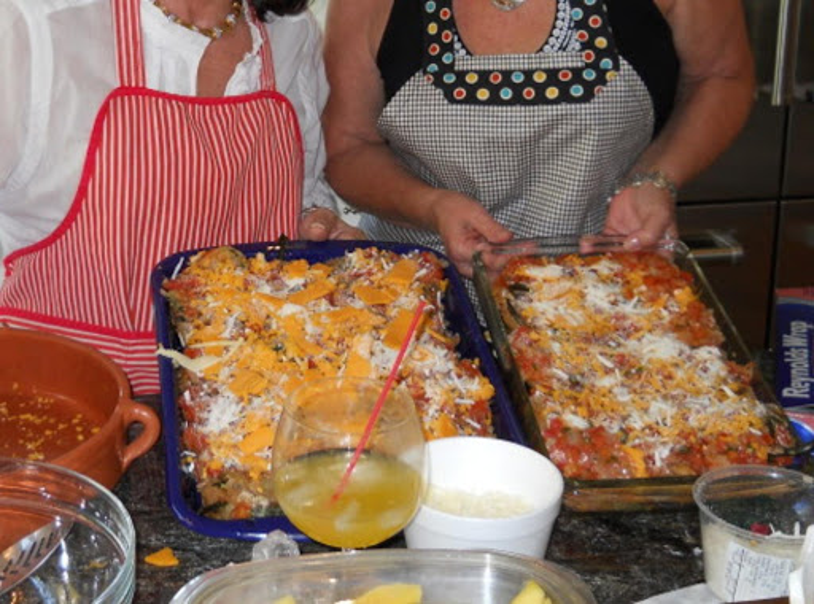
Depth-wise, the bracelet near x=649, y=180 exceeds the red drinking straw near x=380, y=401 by 0.57m.
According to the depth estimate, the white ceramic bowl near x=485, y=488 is 1.33m from the camera.
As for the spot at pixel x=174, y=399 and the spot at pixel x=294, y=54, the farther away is the spot at pixel x=294, y=54.
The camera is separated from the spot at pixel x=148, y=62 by 1.66m.
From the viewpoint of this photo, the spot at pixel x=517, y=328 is 1.58m away.
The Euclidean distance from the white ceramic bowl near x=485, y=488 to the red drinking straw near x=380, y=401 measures 0.12m.
